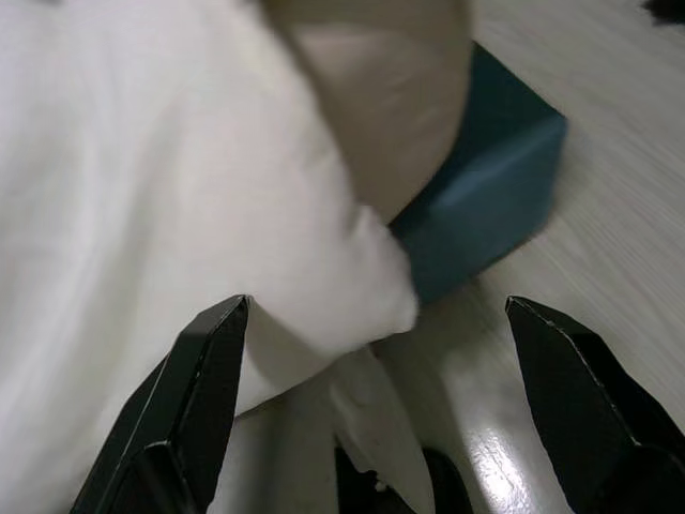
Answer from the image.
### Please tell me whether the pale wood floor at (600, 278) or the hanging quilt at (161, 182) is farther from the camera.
pale wood floor

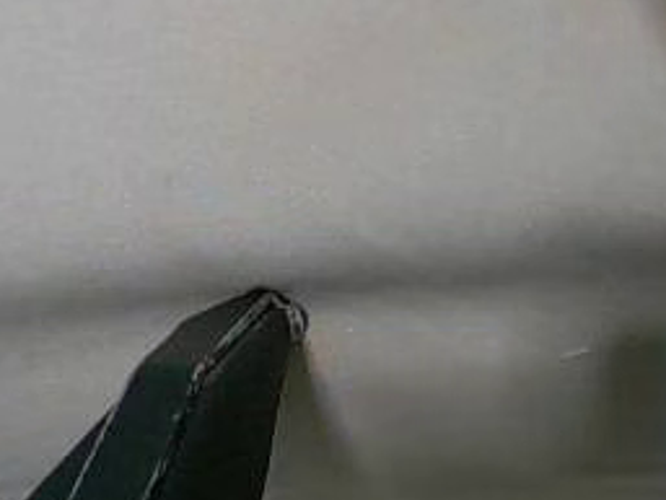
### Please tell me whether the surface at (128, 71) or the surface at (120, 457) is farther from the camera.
surface at (128, 71)

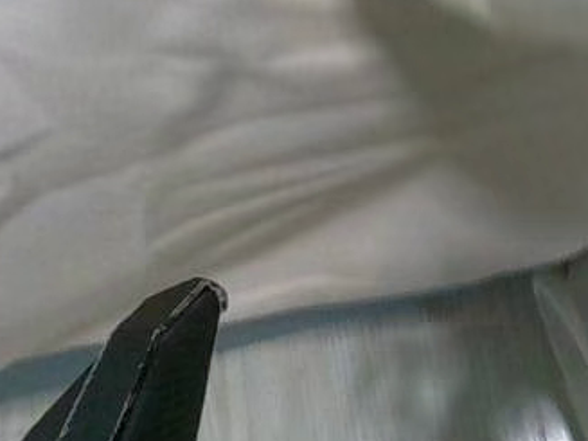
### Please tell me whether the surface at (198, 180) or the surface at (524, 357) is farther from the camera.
surface at (524, 357)

